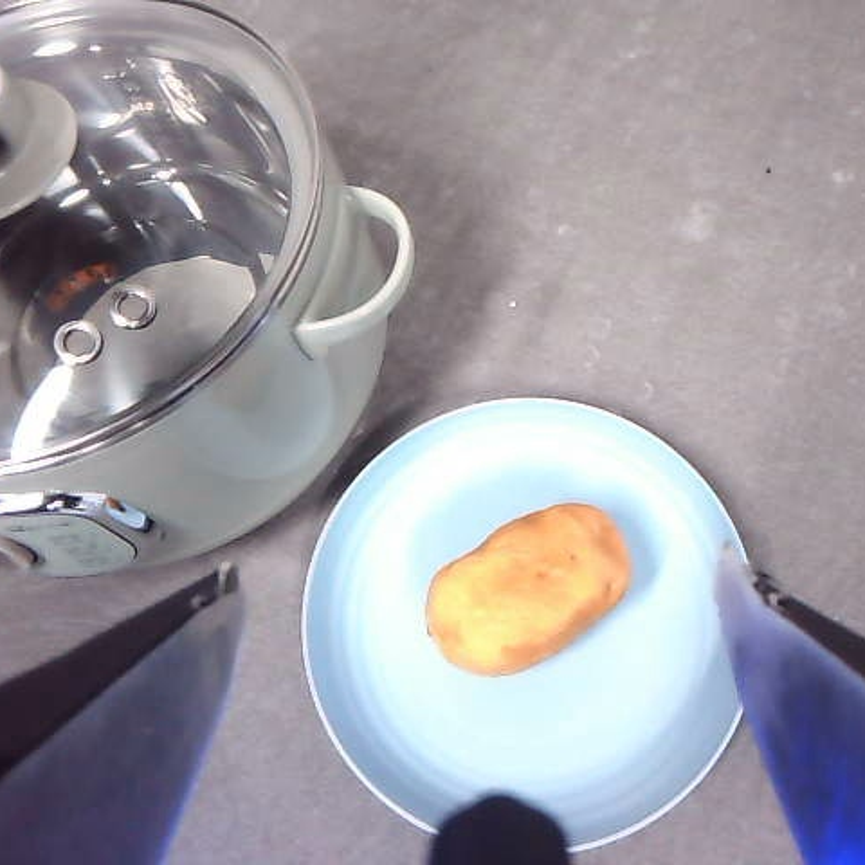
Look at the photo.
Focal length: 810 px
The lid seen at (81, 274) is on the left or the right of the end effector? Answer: Left.
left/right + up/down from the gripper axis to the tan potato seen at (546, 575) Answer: Move the gripper 3 centimeters to the right and 10 centimeters down.
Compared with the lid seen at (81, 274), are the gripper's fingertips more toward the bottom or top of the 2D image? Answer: The gripper's fingertips are nearer the bottom of the 2D image than the lid seen at (81, 274).
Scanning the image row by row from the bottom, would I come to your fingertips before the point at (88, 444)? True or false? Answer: True.
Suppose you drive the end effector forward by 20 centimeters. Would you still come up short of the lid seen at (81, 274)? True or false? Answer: true
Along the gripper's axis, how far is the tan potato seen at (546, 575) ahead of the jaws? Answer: The tan potato seen at (546, 575): 17 centimeters.
